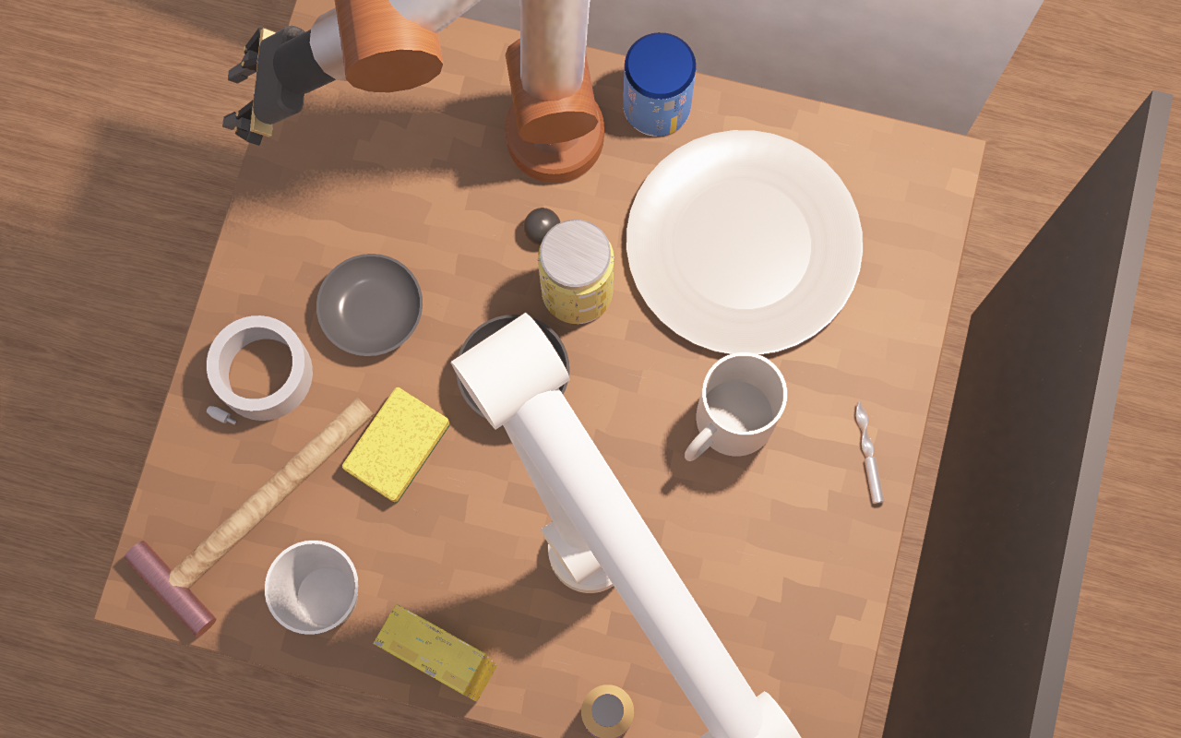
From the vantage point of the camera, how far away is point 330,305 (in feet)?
5.66

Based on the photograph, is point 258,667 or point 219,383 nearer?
point 219,383

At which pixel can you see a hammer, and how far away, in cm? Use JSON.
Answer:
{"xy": [238, 524], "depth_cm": 165.7}

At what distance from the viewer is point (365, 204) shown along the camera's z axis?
176.4 centimetres

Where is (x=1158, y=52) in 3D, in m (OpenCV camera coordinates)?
(0.859, -0.480, 2.480)

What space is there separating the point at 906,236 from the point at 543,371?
2.097 ft

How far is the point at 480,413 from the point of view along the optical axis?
1665mm

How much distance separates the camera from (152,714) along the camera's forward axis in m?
2.26

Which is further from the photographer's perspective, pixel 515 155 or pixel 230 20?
pixel 230 20

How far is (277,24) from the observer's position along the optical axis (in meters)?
2.50

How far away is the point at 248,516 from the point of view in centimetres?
165.9

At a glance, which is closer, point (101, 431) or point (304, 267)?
point (304, 267)

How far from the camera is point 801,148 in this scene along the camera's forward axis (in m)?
1.76

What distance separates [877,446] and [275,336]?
636 mm

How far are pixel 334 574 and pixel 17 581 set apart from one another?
842 millimetres

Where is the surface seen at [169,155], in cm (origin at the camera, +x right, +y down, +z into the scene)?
(-63.0, -32.0, 245.3)

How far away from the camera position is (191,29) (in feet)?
8.21

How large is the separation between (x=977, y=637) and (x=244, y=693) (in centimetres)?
103.3
